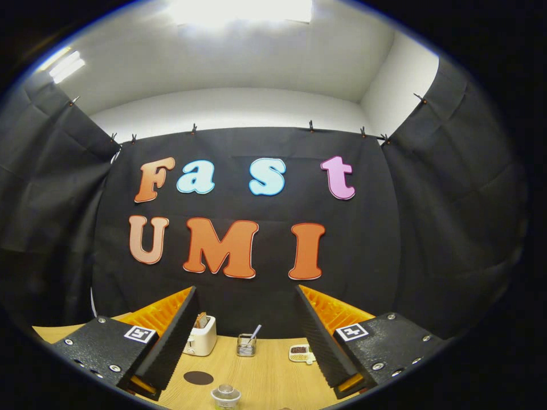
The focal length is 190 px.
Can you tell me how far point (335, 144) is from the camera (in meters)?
0.944

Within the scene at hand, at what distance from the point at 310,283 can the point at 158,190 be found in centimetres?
91.4

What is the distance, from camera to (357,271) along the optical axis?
70.4 cm

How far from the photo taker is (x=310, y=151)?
92.0cm

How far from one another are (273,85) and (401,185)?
1835mm

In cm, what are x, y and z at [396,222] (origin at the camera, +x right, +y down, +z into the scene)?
(61.1, 9.1, 77.3)

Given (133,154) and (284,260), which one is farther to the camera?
(133,154)

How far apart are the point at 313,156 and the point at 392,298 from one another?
2.935 feet

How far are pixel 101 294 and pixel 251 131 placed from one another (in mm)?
1489

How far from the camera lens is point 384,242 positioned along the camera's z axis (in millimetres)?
742

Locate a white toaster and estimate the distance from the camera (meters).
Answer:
(201, 335), 0.422 meters

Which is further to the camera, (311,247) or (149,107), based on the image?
(149,107)

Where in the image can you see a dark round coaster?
(198, 377)

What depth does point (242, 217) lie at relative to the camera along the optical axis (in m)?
0.775

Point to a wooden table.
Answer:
[270, 373]

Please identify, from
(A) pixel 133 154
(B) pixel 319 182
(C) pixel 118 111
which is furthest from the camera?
(C) pixel 118 111

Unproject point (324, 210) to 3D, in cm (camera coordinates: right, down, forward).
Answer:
(22.3, 2.8, 79.5)

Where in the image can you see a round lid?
[225,393]

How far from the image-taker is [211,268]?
2.298 feet

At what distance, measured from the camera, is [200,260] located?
28.06 inches

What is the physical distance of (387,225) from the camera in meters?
0.769
